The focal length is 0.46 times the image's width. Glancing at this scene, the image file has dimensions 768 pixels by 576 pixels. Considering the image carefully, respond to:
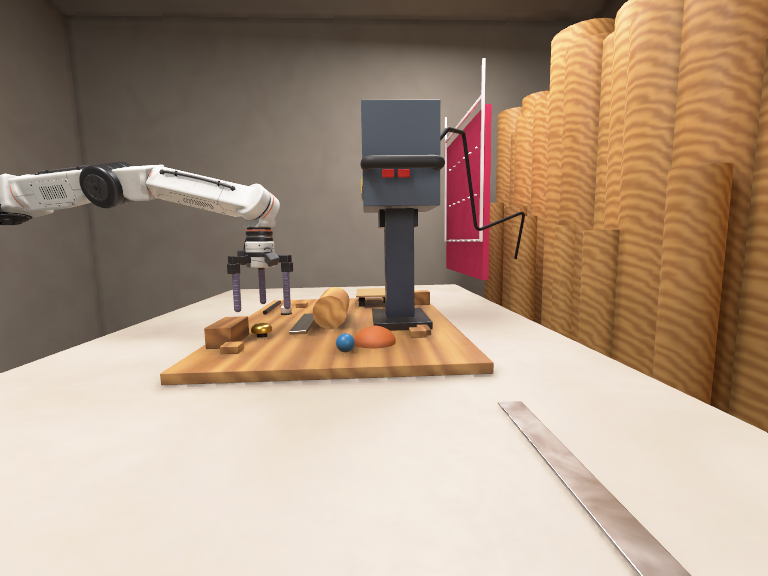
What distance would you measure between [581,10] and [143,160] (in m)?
3.940

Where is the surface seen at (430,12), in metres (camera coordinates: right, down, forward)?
(0.389, -2.303, 3.094)

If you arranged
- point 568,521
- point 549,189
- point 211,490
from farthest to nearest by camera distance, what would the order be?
point 549,189 > point 211,490 > point 568,521

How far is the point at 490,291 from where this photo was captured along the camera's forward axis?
284.9 cm

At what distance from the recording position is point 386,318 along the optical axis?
1.052 m

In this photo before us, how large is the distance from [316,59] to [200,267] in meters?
2.091

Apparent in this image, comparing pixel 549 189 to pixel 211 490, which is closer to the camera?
pixel 211 490

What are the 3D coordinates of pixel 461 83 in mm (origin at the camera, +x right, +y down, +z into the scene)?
(685, -1808, 3272)

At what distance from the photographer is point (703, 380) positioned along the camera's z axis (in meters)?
1.100

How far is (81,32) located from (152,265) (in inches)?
77.97

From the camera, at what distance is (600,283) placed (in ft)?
4.835

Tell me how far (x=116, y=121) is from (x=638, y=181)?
12.591 ft

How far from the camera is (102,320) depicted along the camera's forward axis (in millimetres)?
3370

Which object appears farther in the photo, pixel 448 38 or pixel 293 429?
pixel 448 38

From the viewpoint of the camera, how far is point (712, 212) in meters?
1.040

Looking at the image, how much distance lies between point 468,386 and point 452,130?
3.023ft

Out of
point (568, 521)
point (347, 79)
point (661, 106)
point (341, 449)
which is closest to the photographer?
point (568, 521)

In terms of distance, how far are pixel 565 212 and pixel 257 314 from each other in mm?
1531

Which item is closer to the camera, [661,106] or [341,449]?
[341,449]

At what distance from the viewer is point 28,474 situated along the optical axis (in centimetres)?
43.5

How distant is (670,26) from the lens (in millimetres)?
1207

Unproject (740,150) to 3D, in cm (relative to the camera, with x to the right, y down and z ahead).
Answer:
(103.5, -39.9, 107.4)

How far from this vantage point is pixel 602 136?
5.452 feet
